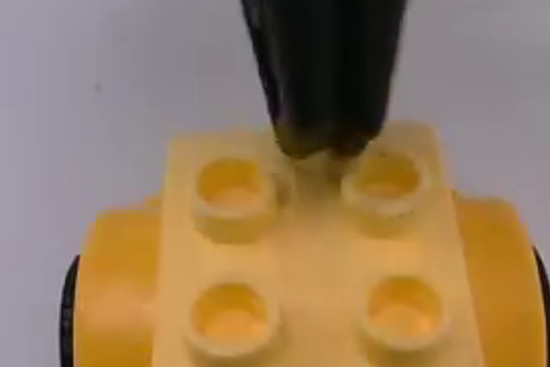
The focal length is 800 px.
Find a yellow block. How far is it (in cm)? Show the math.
Location: (316, 351)
Opposite edges: (155, 314), (470, 298)
Size in the image = sqrt((470 - 155)**2 + (314 - 298)**2) = 315 px
True size ~ 3.3 cm
Depth = focal length * true size / size in the image = 800 * 3.3 / 315 = 8.4 cm
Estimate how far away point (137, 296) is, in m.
0.095
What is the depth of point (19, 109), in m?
0.164
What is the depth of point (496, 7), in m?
0.188
